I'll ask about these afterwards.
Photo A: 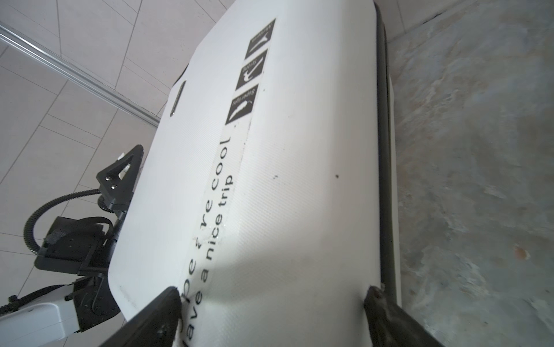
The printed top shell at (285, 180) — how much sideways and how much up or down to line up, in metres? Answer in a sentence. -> Lining the jaws up with the printed top shell at (285, 180) requires a translation of 0.010 meters right and 0.050 meters up.
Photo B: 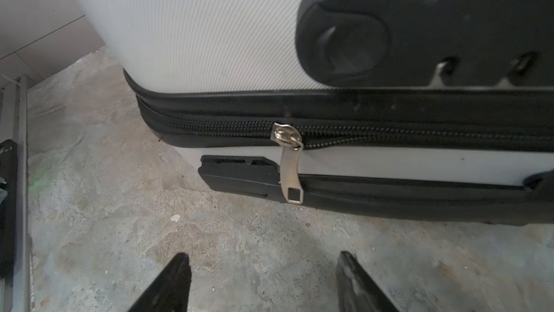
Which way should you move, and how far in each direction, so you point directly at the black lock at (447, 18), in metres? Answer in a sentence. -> To point right at the black lock at (447, 18), I need to shift 0.047 meters right and 0.083 meters up.
